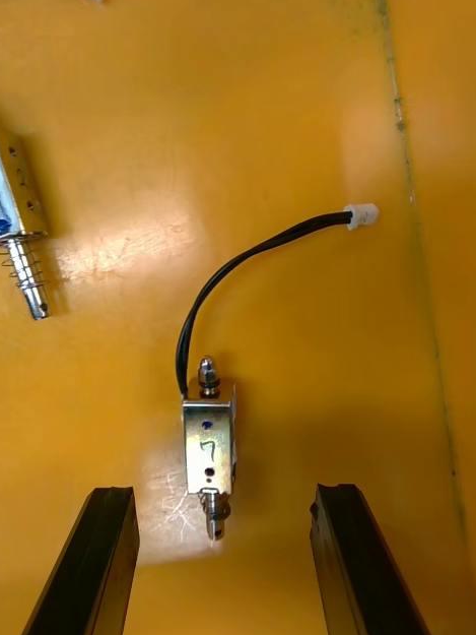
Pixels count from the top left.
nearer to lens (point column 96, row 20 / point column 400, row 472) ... point column 96, row 20
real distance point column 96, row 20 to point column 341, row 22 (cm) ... 7
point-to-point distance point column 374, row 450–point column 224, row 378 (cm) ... 5
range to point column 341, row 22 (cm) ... 10
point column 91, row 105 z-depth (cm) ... 11
